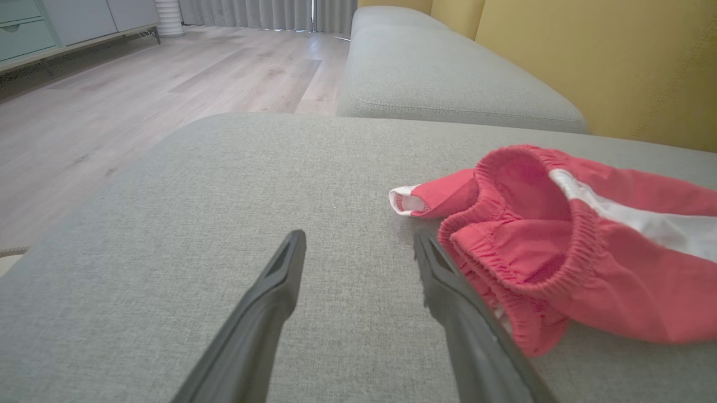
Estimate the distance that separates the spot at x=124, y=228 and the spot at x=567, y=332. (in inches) 12.7
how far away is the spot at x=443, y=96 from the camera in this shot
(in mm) 571
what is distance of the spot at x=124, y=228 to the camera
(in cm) 21.3
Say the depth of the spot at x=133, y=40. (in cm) 239.0
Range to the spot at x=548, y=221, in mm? 148
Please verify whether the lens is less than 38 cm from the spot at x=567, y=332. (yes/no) Yes.
